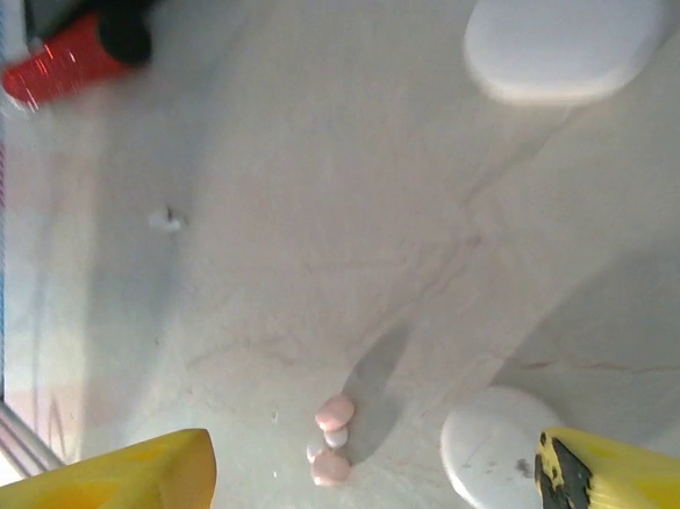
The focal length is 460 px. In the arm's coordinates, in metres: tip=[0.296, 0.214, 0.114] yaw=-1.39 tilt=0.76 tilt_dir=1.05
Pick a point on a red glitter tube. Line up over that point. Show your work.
Red glitter tube: at (101, 47)
Going straight down, the gripper lands at: (530, 371)
Gap right in the image ≈ -0.273 m
Gap up in the image ≈ 0.198 m
Image right, in the arm's axes = (cos(yaw), sin(yaw)) = (cos(-1.39), sin(-1.39)) = (0.180, -0.984)
Image up, in the arm's axes = (-sin(yaw), cos(yaw)) = (0.984, 0.180)
Move = gap right · image right + gap up · image up = -0.273 · (0.180, -0.984) + 0.198 · (0.984, 0.180) = (0.146, 0.304) m
Goal = tip + move = (0.296, 0.214) + (0.146, 0.304) = (0.442, 0.518) m
Distance to move = √(0.146² + 0.304²) = 0.337 m
Lined up before moving (within 0.02 m)? 0.337 ≥ 0.02, so no
